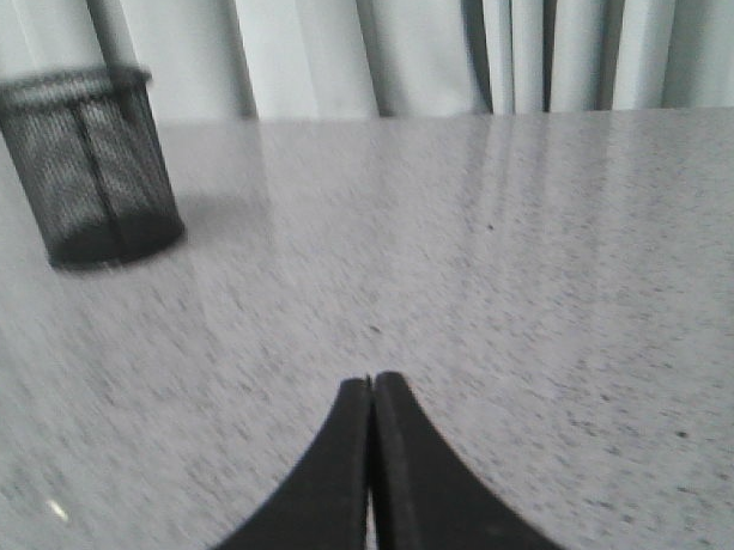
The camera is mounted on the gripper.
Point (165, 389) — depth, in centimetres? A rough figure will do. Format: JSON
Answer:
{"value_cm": 24}
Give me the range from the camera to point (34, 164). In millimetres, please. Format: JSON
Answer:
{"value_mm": 311}
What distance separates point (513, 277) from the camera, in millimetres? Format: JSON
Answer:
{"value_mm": 296}
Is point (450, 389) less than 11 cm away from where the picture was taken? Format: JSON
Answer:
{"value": false}
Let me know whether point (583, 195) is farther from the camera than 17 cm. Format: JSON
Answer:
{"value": true}
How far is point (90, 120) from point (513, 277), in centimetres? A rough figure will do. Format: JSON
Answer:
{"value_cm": 23}
